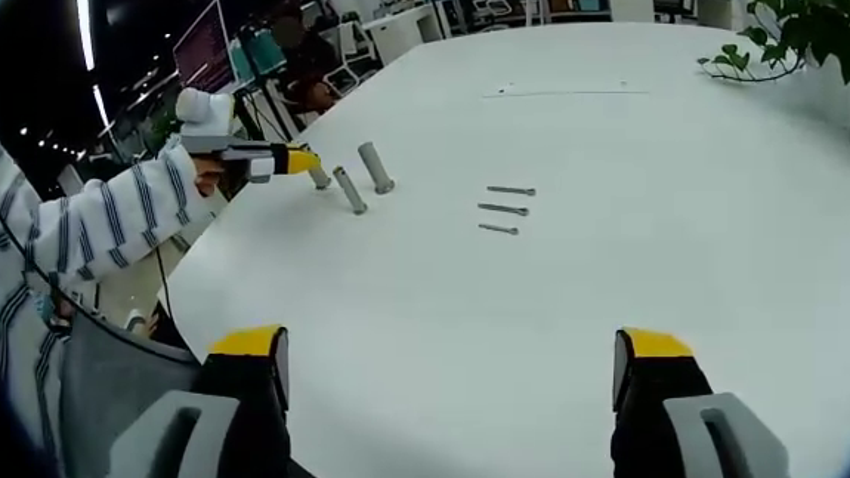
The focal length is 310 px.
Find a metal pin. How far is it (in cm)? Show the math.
Position in the image: (367, 151)
Edge pixels: (363, 143), (387, 191)
Size in the image = sqrt((387 - 363)^2 + (191 - 143)^2) = 54 px
Physical size: about 6.7 cm
Depth = focal length * physical size / size in the image = 310 * 6.7 / 54 = 38.5 cm
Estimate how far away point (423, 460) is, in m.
0.146
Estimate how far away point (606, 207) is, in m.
0.262
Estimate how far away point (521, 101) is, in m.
0.484
